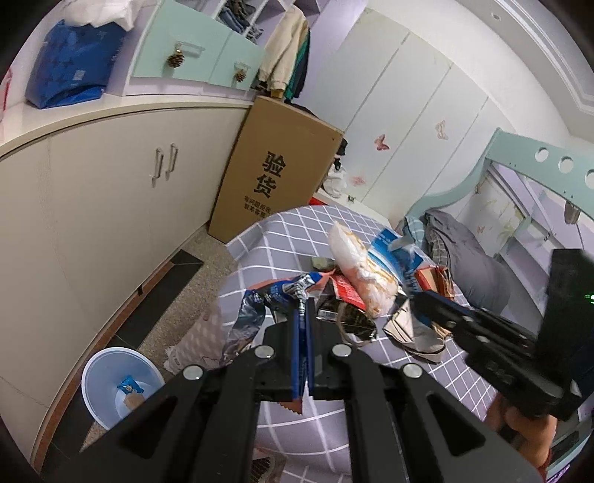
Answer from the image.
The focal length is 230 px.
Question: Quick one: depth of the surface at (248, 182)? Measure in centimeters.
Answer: It's 108.3 centimeters away.

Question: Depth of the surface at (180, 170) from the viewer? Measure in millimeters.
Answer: Roughly 696 millimeters from the viewpoint.

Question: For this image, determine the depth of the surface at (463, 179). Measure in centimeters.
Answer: Roughly 145.3 centimeters.

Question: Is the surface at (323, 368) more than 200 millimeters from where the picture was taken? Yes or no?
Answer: No

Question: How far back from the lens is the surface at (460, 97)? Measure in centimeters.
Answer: 111.6 centimeters.

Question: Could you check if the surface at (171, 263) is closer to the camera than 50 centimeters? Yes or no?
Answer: No

